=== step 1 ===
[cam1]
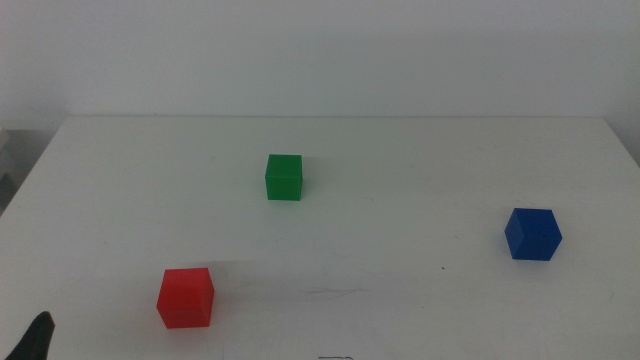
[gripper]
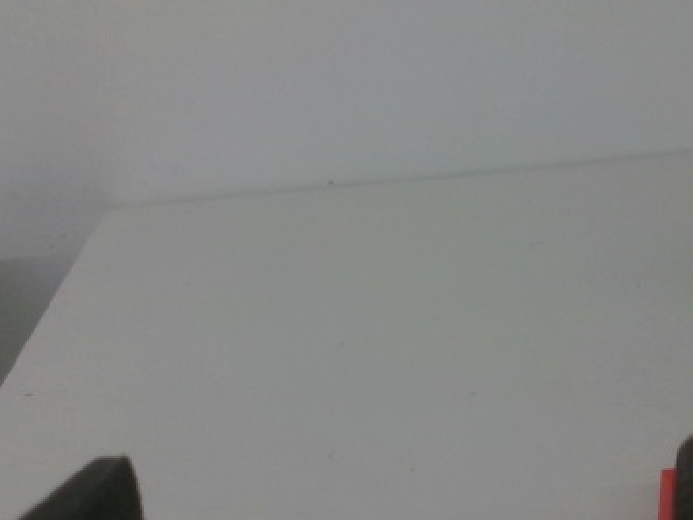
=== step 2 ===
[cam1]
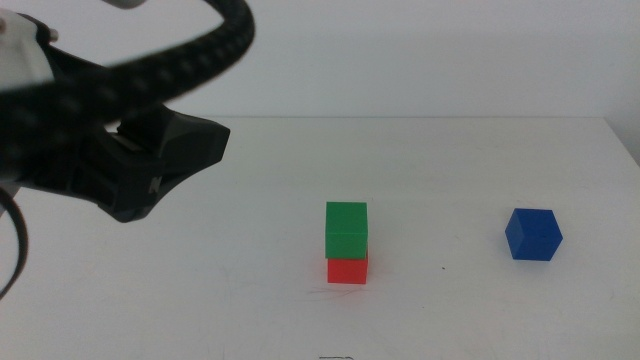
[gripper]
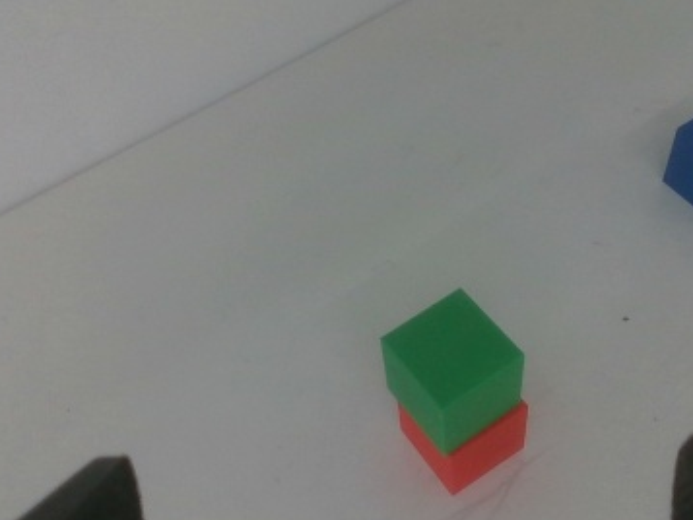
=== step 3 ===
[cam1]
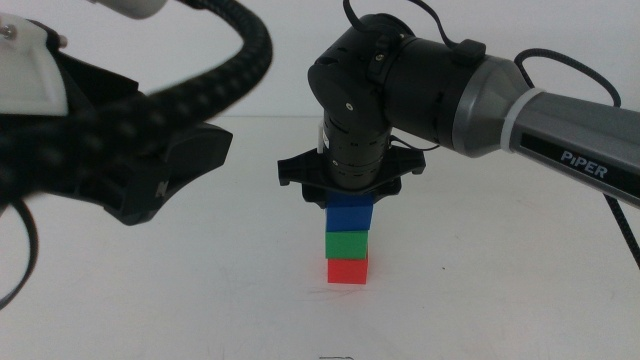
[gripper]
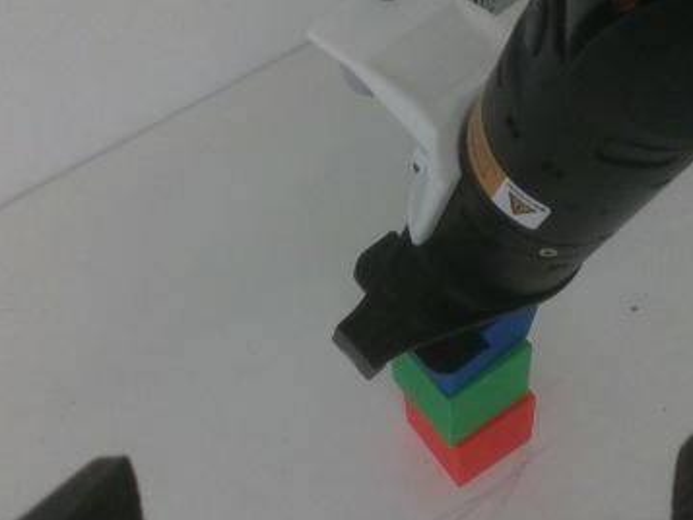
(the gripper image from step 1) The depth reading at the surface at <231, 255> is 578 mm.
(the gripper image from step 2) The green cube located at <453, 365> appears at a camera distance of 406 mm.
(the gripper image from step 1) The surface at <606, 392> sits 400 mm from the camera.
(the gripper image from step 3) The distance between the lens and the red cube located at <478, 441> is 438 mm.
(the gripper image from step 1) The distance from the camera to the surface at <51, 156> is 640 mm.
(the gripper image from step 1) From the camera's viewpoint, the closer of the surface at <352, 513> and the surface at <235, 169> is the surface at <352, 513>.
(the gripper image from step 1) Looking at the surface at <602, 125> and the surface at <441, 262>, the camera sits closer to the surface at <441, 262>.
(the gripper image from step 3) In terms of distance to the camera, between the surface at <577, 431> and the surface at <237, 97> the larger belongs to the surface at <237, 97>.
